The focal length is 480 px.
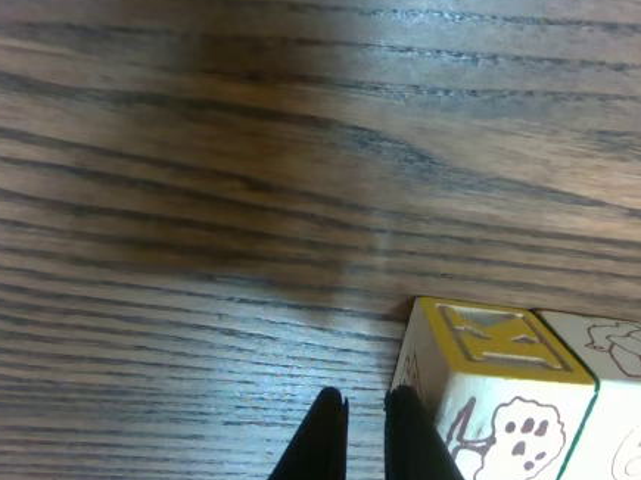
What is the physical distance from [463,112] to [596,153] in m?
0.03

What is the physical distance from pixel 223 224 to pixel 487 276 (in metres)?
0.06

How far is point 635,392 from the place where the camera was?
0.09 m

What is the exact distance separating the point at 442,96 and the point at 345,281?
45 mm

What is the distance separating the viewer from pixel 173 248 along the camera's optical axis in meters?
0.10

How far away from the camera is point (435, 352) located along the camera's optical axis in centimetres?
9.2

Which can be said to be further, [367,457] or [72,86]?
[367,457]

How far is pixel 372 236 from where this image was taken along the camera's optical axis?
4.10 inches

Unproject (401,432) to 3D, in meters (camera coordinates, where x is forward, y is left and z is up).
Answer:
(0.073, -0.013, -0.030)

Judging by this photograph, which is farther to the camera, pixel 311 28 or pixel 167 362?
pixel 167 362

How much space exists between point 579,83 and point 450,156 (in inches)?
1.20

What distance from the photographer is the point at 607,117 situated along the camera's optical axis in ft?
0.32

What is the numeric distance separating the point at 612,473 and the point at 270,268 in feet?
0.27

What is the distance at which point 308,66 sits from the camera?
9.2 centimetres

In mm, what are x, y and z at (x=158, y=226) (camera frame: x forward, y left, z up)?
(102, 33, 3)

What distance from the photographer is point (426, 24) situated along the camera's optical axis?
0.09 meters

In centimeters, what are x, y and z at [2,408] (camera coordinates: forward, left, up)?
(11.5, 7.3, -3.9)

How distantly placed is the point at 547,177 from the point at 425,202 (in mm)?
28

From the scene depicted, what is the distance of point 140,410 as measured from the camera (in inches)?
4.62

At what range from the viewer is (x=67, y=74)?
91 millimetres

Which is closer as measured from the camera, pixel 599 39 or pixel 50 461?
pixel 599 39
